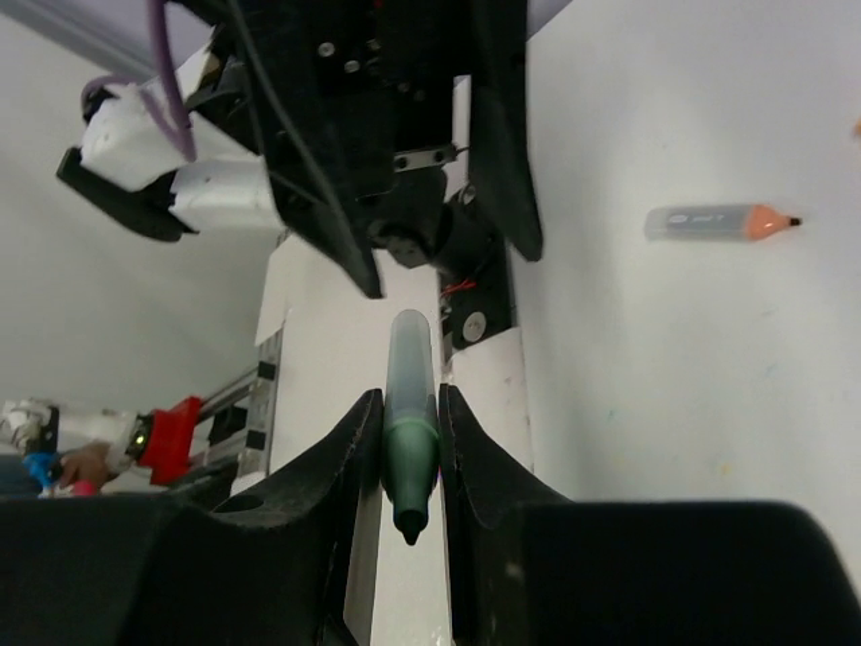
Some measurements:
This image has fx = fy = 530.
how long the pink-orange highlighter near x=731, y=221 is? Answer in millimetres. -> About 104 mm.
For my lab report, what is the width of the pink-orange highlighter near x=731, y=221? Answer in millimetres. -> About 23 mm.
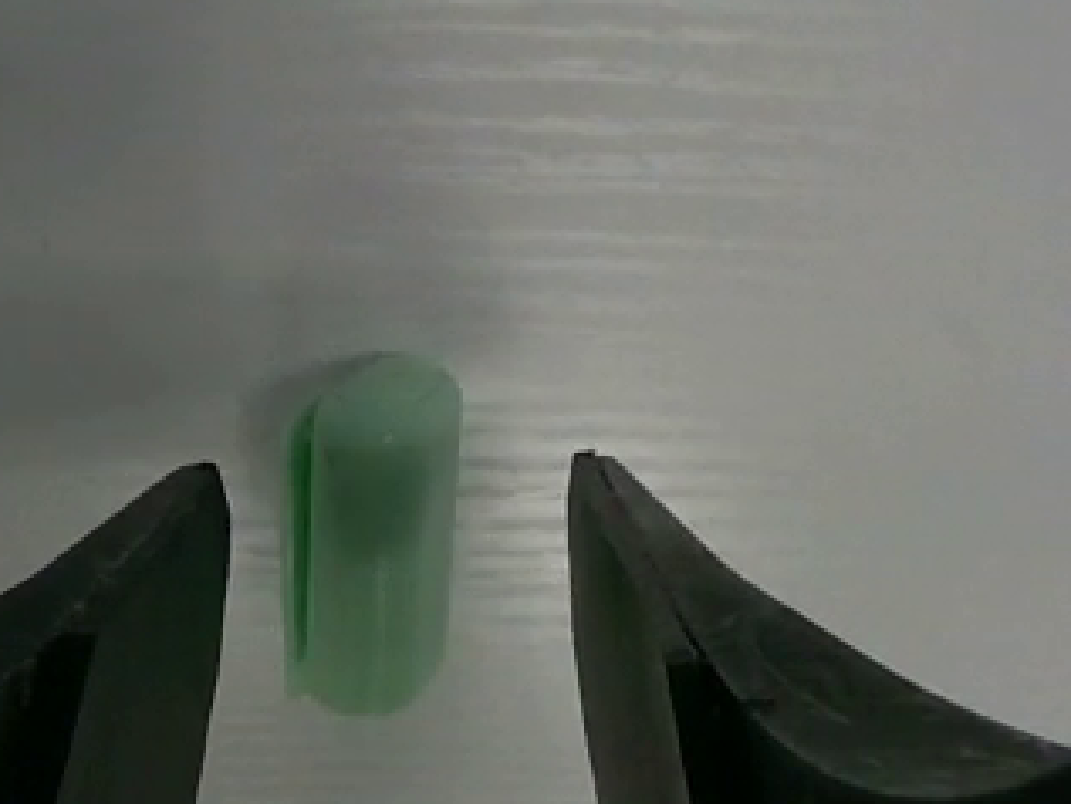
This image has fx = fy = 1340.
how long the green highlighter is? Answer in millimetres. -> About 47 mm.
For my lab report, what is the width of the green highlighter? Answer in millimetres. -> About 21 mm.
